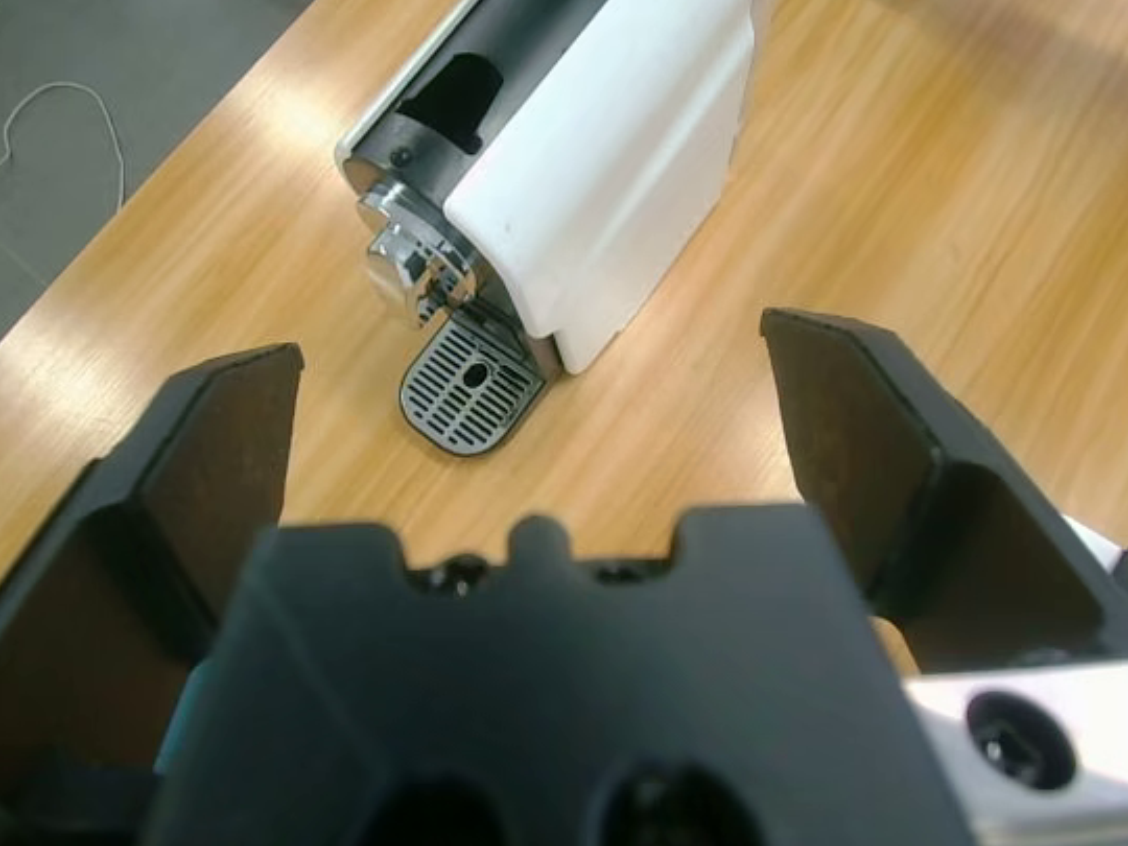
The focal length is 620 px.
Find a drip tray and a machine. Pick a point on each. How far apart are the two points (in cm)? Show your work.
Drip tray: pixel (466, 391), depth ≈ 41.1 cm
Machine: pixel (535, 166), depth ≈ 23.9 cm
Gap across the image ≈ 9.9 cm
Depth gap = 41.1 − 23.9 = 17.2 cm
Straight-line distance = √(gap across the image² + depth gap²) = √(9.9² + 17.2²) = 19.8 cm
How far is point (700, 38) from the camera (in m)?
0.275
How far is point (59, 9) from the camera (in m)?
1.767
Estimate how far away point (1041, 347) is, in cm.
38.7
